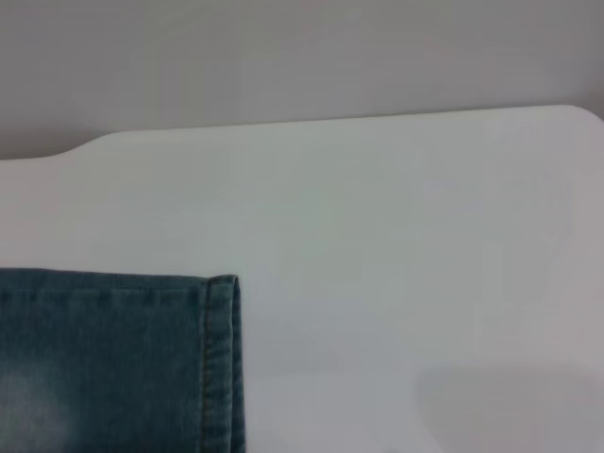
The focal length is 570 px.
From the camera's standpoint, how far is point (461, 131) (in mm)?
462

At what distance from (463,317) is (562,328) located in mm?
58

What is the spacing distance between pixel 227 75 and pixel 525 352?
279 mm

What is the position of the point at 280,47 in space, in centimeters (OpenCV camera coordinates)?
(-2.0, -12.9, 41.1)

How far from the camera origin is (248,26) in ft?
1.30

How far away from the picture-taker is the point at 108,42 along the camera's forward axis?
1.300 ft

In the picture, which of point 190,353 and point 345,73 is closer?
point 190,353

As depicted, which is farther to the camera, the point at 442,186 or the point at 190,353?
the point at 442,186

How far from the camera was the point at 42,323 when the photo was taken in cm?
35.2

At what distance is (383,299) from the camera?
0.36m

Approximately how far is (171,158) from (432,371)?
0.25m

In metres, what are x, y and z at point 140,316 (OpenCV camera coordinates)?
(-0.104, 0.055, 0.354)

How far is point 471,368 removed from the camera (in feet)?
1.09

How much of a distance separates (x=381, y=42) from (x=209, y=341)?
241 millimetres

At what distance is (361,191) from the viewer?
42.2cm

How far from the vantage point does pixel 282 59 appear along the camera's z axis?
1.377 feet

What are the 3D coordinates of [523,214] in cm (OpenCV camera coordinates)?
(15.1, -0.9, 40.5)

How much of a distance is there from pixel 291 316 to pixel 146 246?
0.373 ft

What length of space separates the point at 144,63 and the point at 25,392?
232 mm

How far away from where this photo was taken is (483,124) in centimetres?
46.6
